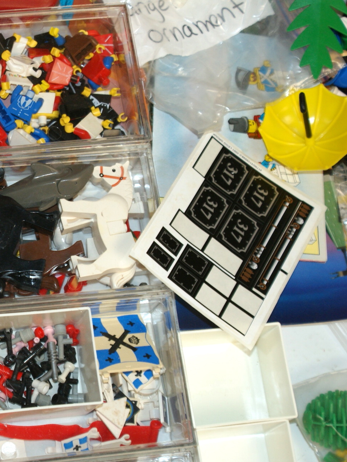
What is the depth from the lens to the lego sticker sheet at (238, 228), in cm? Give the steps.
Edge pixels: (275, 176), (189, 306)
Real span across the view ≈ 8.9 cm
Span in pixels = √((275 - 189)² + (306 - 176)²) = 156 px
Focal length ≈ 1440 px
Depth = focal length × real span / span in pixels = 1440 × 8.9 / 156 = 82.2 cm
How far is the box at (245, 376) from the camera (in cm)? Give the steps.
Edge pixels: (186, 381), (288, 371)
Real span across the view ≈ 5.8 cm
Span in pixels = √((288 - 186)² + (381 - 371)²) = 102 px
Depth = focal length × real span / span in pixels = 1440 × 5.8 / 102 = 81.9 cm
